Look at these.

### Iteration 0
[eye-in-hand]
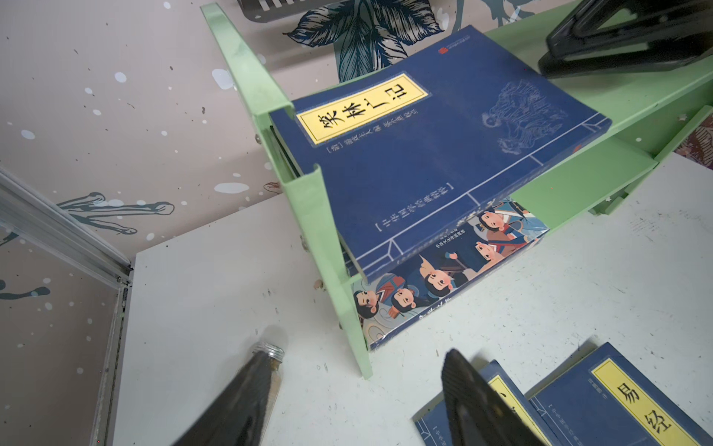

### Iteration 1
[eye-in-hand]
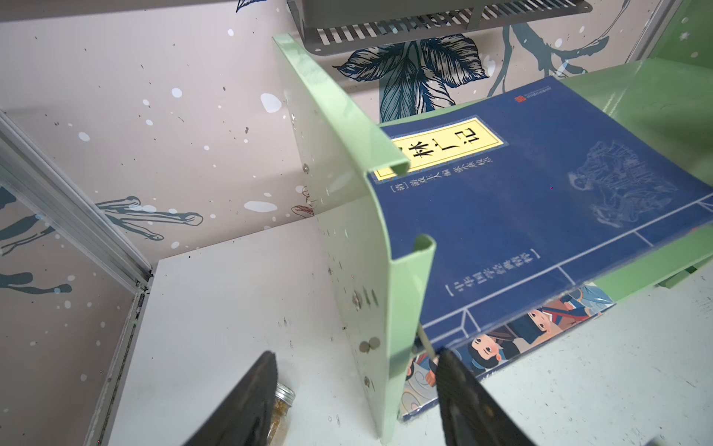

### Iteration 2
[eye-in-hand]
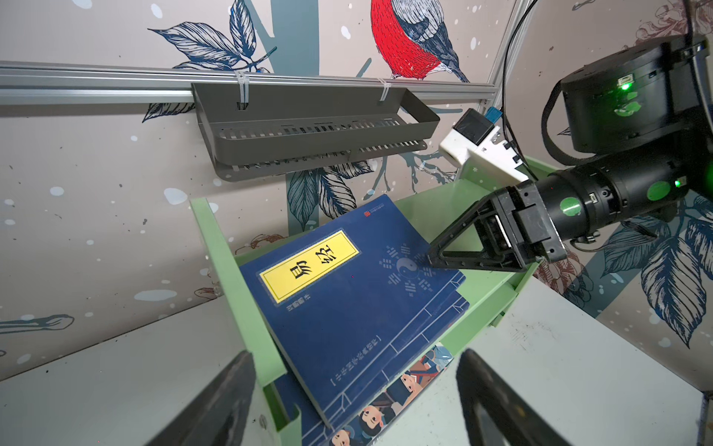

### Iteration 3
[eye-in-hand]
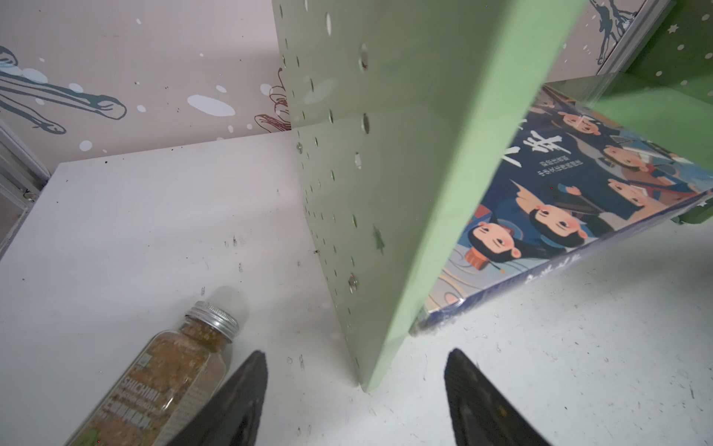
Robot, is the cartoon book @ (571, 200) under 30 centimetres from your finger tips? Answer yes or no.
Yes.
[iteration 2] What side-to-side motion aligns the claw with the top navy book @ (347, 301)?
0.4 centimetres left, more or less.
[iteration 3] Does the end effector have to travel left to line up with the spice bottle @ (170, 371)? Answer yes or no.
Yes.
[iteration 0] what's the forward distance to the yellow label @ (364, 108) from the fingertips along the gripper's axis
Something like 12.9 centimetres.
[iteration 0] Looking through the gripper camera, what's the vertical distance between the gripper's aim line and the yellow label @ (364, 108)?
Just 7.2 centimetres up.
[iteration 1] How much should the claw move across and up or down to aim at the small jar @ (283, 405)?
Shift it 8.4 centimetres left and 23.7 centimetres down.
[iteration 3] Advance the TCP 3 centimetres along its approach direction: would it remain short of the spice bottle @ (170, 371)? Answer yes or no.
Yes.
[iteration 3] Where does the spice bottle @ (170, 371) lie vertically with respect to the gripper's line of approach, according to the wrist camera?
7.5 centimetres down relative to the gripper axis.
